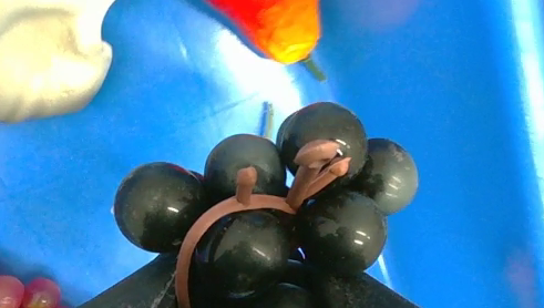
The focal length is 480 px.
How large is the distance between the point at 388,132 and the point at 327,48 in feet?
0.177

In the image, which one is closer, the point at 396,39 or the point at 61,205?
the point at 396,39

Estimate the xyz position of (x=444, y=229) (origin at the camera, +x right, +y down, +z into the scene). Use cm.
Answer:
(8.0, 3.5, 22.2)

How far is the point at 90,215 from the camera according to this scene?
0.249m

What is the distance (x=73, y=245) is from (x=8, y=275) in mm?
36

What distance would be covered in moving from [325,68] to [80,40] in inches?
4.77

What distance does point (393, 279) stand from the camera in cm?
30.1

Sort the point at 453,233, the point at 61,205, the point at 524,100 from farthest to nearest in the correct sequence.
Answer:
1. the point at 61,205
2. the point at 453,233
3. the point at 524,100

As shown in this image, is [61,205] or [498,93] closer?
[498,93]

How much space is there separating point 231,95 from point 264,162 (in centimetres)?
14.6

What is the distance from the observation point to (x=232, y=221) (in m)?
0.101

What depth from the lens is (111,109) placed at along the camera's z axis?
9.42 inches

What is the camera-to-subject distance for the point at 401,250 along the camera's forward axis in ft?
0.907

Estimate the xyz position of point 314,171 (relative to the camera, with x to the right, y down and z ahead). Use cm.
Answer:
(0.9, 0.4, 10.3)

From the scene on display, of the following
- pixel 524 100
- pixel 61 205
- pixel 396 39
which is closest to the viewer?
pixel 524 100

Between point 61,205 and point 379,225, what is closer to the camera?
point 379,225

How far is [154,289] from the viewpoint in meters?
0.090

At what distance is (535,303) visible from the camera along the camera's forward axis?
7.17 inches

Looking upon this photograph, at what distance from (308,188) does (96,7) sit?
14.1 centimetres

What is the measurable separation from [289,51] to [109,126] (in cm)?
9.8

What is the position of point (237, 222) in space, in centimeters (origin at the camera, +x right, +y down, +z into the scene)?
(-0.7, 1.4, 10.0)

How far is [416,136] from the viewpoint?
211 millimetres

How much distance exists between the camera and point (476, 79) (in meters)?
0.162
